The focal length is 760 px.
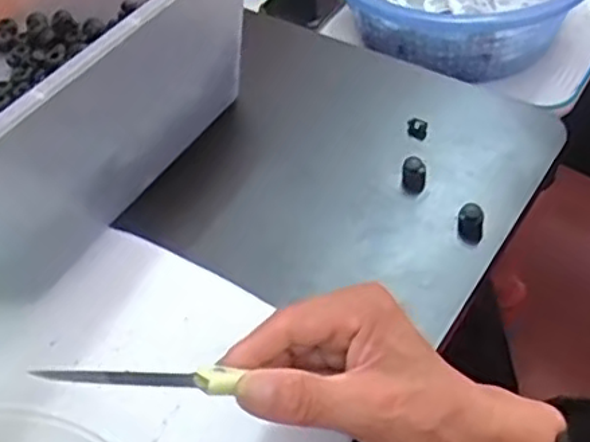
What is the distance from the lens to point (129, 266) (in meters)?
0.494

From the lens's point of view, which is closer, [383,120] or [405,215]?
[405,215]

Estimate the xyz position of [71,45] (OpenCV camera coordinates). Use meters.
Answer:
(-0.180, -0.143, 0.629)

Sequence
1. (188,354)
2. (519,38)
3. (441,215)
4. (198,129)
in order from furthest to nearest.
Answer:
(519,38) → (198,129) → (441,215) → (188,354)

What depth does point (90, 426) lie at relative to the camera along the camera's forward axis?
0.418 metres

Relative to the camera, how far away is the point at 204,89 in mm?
551

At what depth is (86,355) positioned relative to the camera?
0.454 metres

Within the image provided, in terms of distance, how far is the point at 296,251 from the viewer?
49.8 centimetres

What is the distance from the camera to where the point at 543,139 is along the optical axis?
0.547m

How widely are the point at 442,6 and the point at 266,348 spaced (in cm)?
43.2

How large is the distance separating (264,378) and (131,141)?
20.7 cm

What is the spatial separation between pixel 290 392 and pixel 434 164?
0.247m

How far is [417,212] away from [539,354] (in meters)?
1.028

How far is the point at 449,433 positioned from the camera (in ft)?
1.179

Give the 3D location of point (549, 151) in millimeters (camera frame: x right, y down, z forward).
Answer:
(184, -50, 534)

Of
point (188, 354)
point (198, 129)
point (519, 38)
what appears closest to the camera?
point (188, 354)

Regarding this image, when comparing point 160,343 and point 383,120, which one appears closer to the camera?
point 160,343

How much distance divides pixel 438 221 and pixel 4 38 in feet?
1.352

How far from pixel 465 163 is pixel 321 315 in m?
0.223

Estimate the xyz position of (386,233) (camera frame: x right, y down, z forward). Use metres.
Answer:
(0.061, 0.008, 0.504)

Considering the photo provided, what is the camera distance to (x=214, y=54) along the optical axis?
0.545 m

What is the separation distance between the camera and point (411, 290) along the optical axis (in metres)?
0.472

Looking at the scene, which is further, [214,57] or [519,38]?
[519,38]
